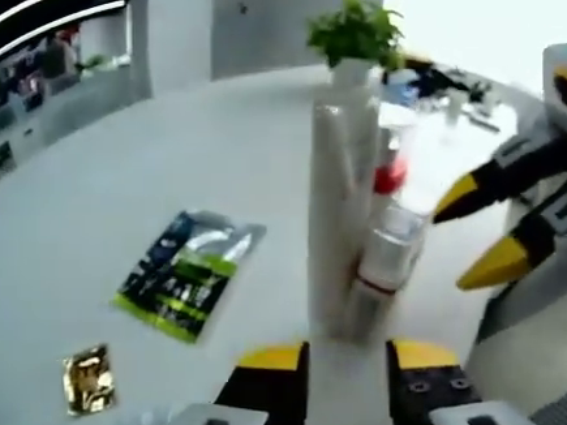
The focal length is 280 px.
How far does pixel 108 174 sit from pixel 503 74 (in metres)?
2.337

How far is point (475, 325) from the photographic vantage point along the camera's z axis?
0.199m

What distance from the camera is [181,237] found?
12.22 inches

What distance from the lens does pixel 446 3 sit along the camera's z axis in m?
1.368

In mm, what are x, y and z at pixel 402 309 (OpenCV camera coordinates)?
(106, 90, 226)

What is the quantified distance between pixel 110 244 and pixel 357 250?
0.315 meters

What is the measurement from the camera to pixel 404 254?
0.446 feet

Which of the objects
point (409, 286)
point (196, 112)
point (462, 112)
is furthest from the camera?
point (462, 112)

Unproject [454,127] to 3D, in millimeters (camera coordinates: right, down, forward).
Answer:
(477, -254, 659)

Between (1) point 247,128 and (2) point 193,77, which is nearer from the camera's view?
(1) point 247,128

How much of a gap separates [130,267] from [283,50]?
108.49 inches

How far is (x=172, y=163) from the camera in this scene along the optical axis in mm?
471

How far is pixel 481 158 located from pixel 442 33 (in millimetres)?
1779

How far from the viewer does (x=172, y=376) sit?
186 mm

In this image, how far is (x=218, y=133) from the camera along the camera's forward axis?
57.1 cm

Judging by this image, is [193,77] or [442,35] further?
[193,77]

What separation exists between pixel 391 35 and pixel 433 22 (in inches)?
54.83

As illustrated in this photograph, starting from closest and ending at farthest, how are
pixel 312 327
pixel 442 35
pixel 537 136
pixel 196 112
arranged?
pixel 537 136, pixel 312 327, pixel 196 112, pixel 442 35

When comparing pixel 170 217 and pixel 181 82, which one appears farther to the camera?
pixel 181 82

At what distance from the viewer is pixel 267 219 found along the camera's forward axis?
1.106ft

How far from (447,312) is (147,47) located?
2.721 m

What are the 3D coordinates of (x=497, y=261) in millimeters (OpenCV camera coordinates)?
(120, 27, 121)

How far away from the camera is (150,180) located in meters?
0.426
